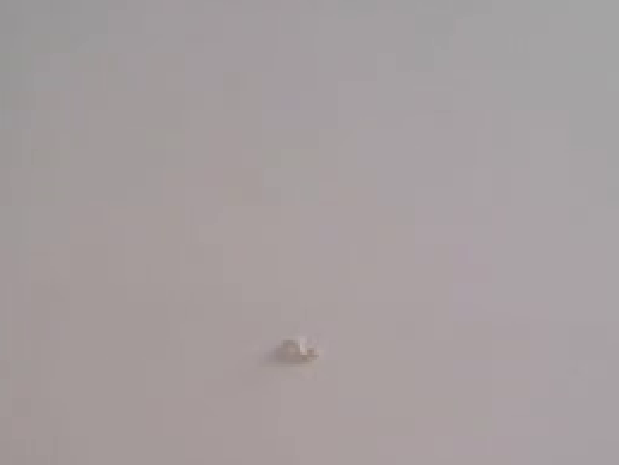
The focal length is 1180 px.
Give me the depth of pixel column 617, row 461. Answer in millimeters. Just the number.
736
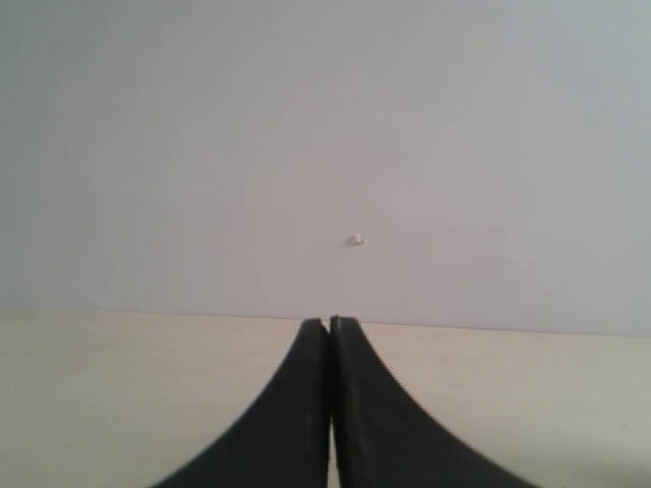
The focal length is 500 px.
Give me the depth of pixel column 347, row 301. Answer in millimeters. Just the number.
712
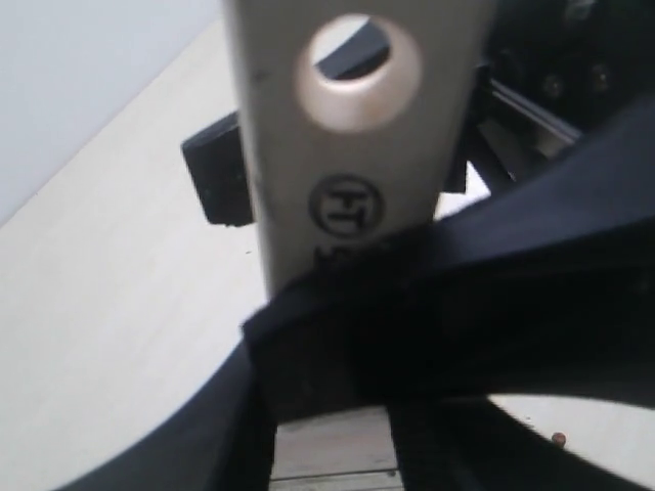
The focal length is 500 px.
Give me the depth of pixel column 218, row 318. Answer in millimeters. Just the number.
383
